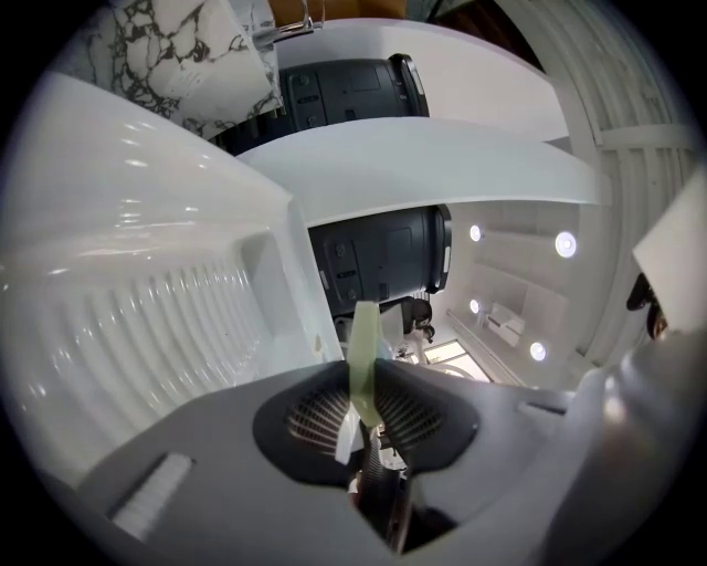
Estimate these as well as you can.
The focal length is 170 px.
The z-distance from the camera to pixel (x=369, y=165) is 312mm.
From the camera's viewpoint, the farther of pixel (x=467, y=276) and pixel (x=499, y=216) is pixel (x=467, y=276).
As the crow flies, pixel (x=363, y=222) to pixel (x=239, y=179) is 528mm.
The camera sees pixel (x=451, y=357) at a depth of 5424mm.
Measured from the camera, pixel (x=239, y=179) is 138mm away.
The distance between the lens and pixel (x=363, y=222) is 627mm.
